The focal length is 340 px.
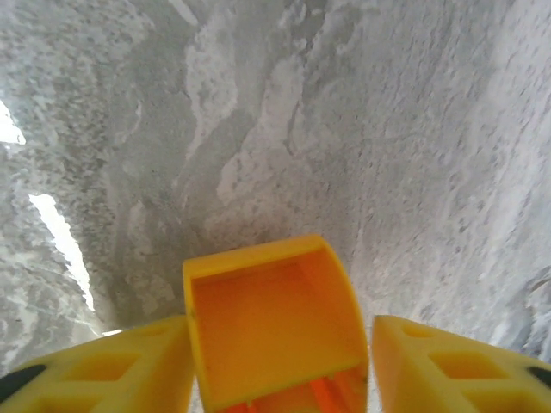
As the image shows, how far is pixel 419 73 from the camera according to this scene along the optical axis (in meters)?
0.092

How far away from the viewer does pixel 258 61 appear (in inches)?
3.12

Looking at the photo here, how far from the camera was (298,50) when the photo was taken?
0.265ft

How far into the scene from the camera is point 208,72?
77mm

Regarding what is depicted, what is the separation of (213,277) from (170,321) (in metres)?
0.015

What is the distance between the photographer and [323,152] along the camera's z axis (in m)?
0.093

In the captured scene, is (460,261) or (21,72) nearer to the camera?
(21,72)

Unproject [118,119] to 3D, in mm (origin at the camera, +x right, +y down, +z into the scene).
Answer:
(-36, -20, 75)

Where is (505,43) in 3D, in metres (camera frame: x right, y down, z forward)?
(0.065, -0.047, 0.097)

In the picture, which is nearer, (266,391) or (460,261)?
(266,391)

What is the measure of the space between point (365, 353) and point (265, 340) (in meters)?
0.021

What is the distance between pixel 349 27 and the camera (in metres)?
0.082

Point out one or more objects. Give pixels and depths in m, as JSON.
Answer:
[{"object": "orange brick", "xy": [275, 327], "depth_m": 0.077}]

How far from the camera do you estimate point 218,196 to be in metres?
0.088

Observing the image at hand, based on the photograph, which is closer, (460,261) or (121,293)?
(121,293)

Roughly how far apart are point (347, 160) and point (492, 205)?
0.204ft

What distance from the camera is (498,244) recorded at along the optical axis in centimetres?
12.7

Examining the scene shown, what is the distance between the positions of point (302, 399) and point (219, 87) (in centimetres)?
7.8
